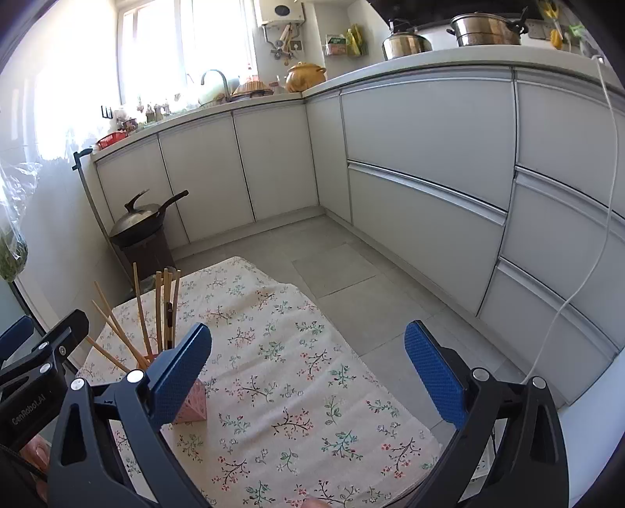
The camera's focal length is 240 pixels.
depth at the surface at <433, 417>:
43.8 centimeters.
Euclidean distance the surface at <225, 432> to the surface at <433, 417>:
48.3 centimeters.
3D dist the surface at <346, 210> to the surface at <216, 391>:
101.0 centimeters.
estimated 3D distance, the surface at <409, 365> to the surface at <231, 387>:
48.9 centimeters.
